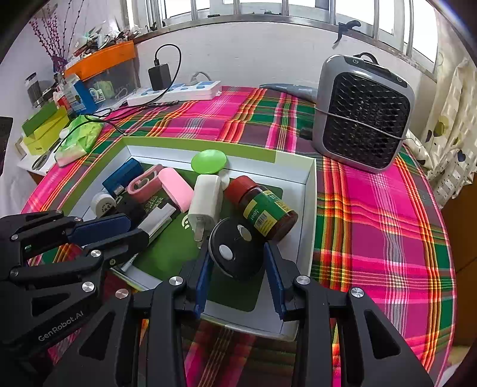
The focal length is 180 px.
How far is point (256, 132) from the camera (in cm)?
24.1
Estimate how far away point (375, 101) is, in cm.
12.5
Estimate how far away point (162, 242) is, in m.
0.146
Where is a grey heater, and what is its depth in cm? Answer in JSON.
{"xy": [365, 104], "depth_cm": 13.3}
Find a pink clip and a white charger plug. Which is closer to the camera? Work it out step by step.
Pink clip: pixel (146, 188), depth ≈ 16.6 cm
White charger plug: pixel (206, 204), depth ≈ 12.9 cm
Depths: 12.9 < 16.6
Closer to the camera: white charger plug
